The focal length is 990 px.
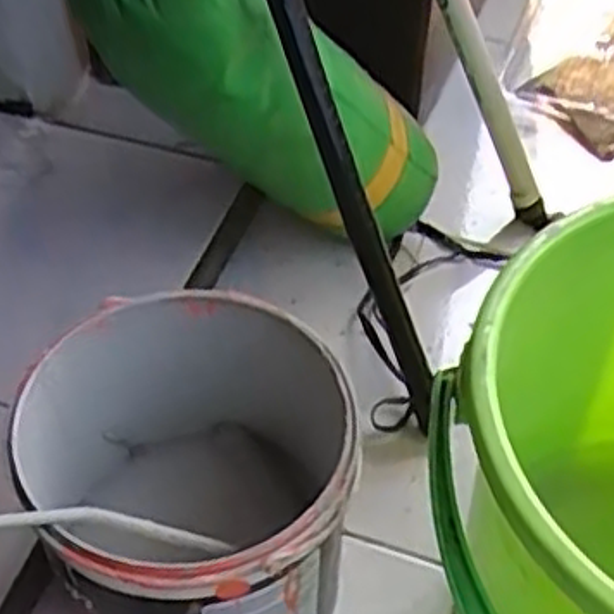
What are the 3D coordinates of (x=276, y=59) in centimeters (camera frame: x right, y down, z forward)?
(-2.0, -16.6, 68.2)

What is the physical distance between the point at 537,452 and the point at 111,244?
0.447 m

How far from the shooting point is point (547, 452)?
0.650m

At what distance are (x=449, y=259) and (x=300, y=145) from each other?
19.9 centimetres

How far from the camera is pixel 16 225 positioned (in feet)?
3.021

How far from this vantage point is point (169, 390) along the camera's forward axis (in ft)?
2.065

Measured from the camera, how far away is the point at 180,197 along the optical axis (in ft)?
2.914

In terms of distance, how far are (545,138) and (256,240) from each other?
33.7 cm

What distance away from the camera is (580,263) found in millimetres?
527

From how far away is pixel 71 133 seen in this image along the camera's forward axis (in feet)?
3.059

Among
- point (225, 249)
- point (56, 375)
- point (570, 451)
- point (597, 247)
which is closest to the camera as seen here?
point (597, 247)

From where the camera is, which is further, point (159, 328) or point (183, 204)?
point (183, 204)

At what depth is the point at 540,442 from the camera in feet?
2.094

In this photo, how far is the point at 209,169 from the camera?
2.893 ft

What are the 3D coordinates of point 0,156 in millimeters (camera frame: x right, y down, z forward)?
(-287, -140, 937)

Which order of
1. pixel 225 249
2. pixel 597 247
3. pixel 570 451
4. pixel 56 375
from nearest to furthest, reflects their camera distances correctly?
pixel 597 247 < pixel 56 375 < pixel 570 451 < pixel 225 249

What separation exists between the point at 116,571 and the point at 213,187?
496 millimetres

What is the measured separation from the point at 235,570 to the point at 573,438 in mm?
289

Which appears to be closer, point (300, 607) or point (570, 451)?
point (300, 607)

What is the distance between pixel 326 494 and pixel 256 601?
0.070 meters

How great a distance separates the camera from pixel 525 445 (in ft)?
2.080

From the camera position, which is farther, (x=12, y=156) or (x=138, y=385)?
(x=12, y=156)

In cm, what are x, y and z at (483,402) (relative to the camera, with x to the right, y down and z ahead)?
(7.9, 4.3, 44.2)
